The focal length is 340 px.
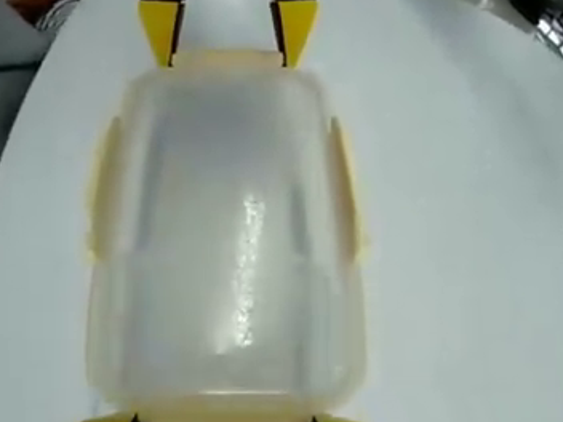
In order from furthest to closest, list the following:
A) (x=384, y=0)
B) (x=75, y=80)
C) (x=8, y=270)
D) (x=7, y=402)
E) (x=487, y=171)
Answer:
1. (x=384, y=0)
2. (x=487, y=171)
3. (x=75, y=80)
4. (x=8, y=270)
5. (x=7, y=402)

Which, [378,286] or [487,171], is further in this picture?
[487,171]

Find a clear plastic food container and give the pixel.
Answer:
(227,232)

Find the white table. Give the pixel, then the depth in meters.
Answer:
[495,280], 0.244 meters

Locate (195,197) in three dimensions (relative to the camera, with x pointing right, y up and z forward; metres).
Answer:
(-0.048, 0.008, 0.190)

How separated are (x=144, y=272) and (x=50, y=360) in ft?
0.311

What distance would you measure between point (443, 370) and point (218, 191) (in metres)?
0.197

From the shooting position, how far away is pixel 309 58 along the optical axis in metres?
0.315

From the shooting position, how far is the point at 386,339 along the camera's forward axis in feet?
0.678

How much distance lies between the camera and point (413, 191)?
263 millimetres

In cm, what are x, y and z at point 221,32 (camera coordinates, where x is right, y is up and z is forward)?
(-5.3, 18.9, 31.7)

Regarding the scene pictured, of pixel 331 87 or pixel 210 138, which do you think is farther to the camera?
pixel 331 87

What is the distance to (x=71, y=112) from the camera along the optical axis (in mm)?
248

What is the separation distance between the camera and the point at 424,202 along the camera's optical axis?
261 mm

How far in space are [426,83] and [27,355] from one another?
439mm

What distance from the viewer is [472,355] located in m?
0.213

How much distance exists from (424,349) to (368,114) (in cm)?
19.8

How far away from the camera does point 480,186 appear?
0.934 ft

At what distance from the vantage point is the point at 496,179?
295mm
